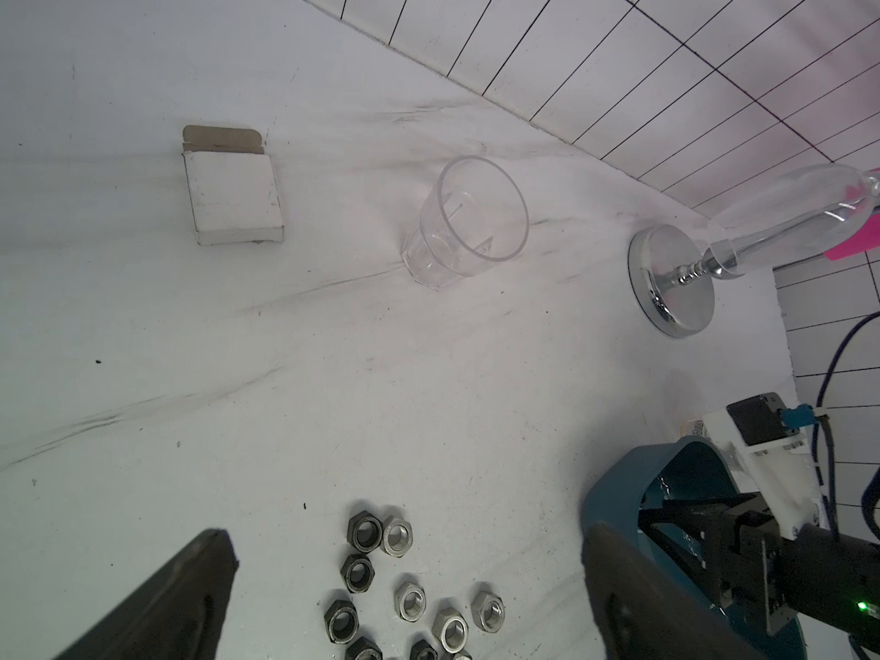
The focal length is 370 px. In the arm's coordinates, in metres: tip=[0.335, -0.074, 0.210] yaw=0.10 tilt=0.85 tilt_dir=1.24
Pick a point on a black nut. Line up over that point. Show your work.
Black nut: at (358, 571)
Going straight down, the gripper lands at: (275, 481)
Offset right in the picture ≈ 0.063 m
Offset up in the picture ≈ -0.060 m
Picture right, in the arm's axes = (cos(yaw), sin(yaw)) = (cos(0.10), sin(0.10)) = (0.995, 0.100)
Picture up, in the arm's axes = (-sin(yaw), cos(yaw)) = (-0.100, 0.995)
Move = offset right × picture right + offset up × picture up = 0.063 × (0.995, 0.100) + (-0.060) × (-0.100, 0.995) = (0.069, -0.053) m
New position = tip + move = (0.335, -0.074) + (0.069, -0.053) = (0.404, -0.127) m
Distance to move = √(0.069² + (-0.053)²) = 0.087 m
Lined up already (within 0.02 m)? 0.087 ≥ 0.02, so no
